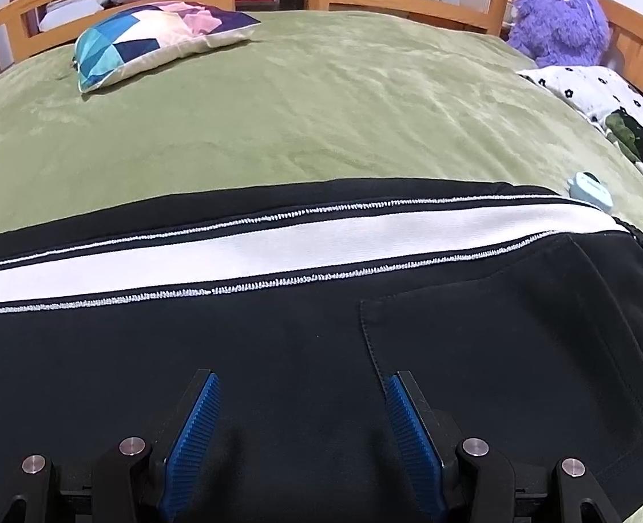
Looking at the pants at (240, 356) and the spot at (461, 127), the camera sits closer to the pants at (240, 356).
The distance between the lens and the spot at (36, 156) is 32.8 cm.
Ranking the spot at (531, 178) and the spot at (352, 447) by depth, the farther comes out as the spot at (531, 178).
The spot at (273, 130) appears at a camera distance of 36.1 cm.
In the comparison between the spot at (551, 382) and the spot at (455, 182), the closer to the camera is the spot at (551, 382).
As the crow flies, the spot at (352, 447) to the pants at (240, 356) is 7.4 cm.
